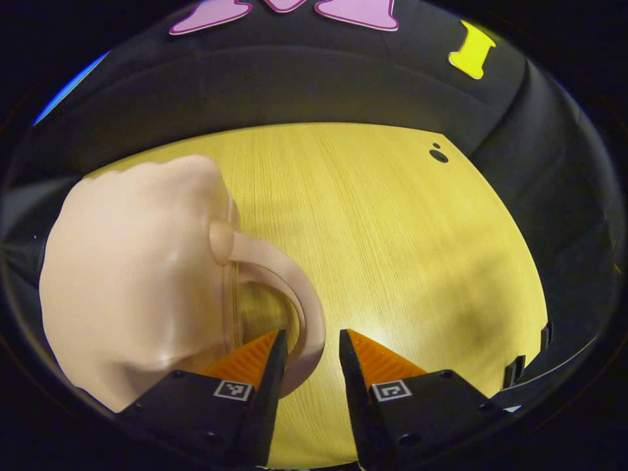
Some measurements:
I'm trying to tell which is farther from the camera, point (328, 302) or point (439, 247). Point (439, 247) is more distant.
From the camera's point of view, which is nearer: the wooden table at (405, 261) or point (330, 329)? It's point (330, 329).
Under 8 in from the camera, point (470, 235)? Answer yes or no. No
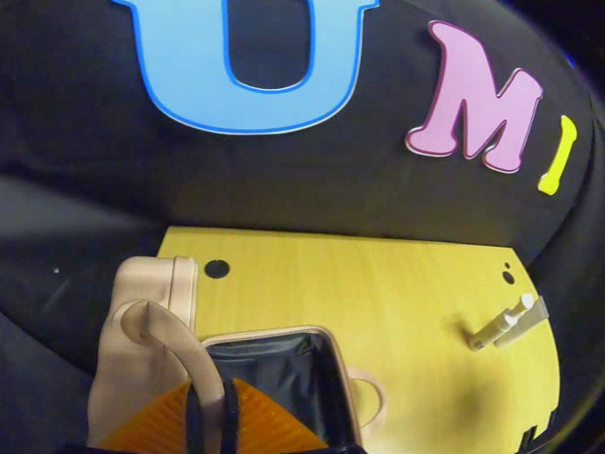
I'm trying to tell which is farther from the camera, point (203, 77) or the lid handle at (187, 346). Point (203, 77) is more distant.
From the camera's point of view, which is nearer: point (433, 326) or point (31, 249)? It's point (31, 249).
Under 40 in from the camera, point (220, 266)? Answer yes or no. Yes
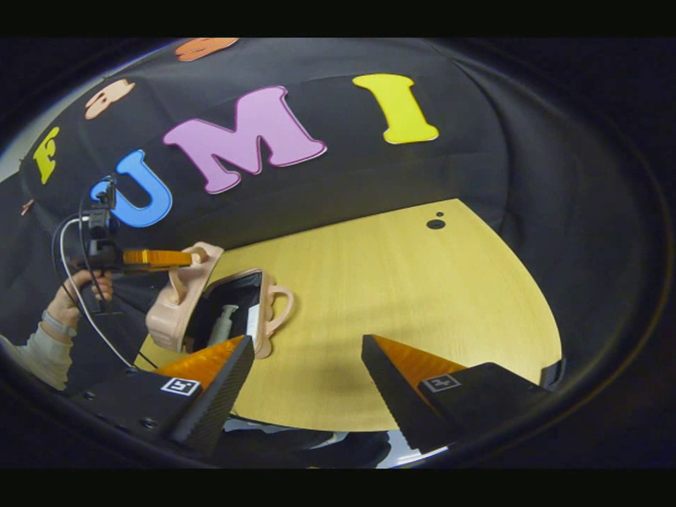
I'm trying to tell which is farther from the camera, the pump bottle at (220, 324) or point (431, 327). The pump bottle at (220, 324) is more distant.
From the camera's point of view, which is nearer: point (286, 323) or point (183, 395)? It's point (183, 395).
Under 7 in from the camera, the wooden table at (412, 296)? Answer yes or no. No
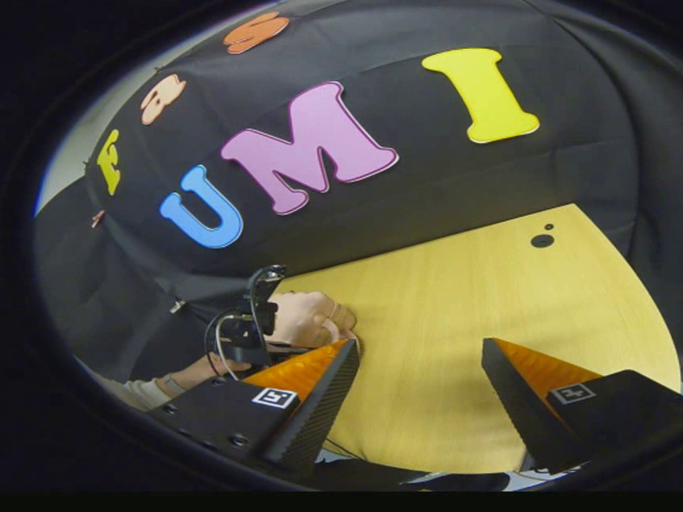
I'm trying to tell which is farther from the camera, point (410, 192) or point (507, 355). Point (410, 192) is more distant.
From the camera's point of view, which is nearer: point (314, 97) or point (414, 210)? It's point (314, 97).
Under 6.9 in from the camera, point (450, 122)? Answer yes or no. No
